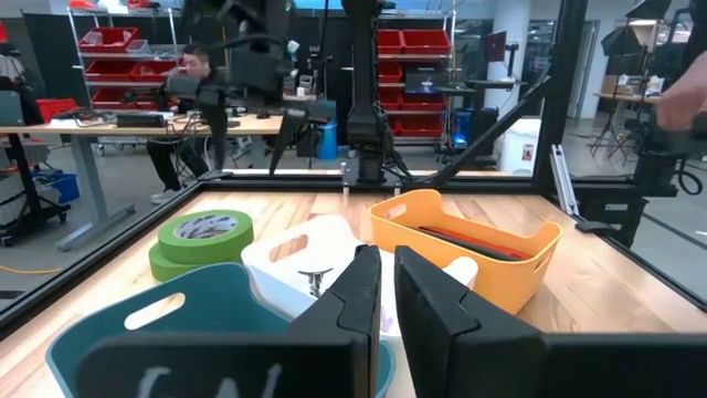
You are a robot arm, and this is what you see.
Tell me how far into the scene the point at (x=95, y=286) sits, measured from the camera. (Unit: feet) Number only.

1.4

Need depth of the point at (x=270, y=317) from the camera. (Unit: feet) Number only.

1.0

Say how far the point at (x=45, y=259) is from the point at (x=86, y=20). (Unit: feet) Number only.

10.7

